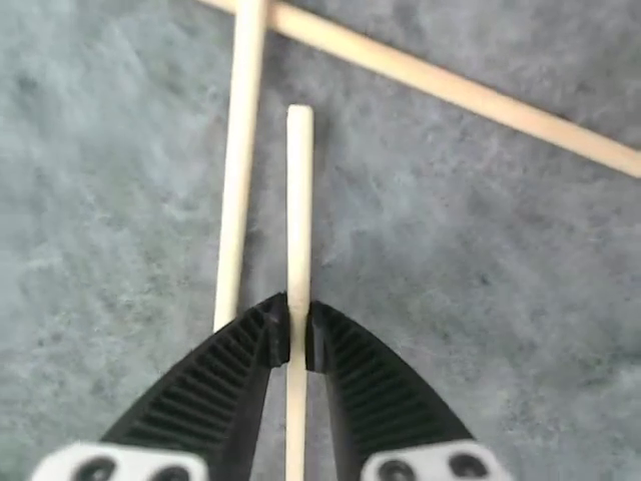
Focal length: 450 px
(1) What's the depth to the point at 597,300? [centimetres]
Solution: 13 centimetres
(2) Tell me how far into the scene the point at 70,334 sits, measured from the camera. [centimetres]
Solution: 12 centimetres
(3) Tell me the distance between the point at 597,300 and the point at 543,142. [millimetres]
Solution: 50 millimetres
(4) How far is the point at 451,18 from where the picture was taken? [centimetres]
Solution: 10 centimetres
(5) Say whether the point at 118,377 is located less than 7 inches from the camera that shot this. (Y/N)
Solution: Y
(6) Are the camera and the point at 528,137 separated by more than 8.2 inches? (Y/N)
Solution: N
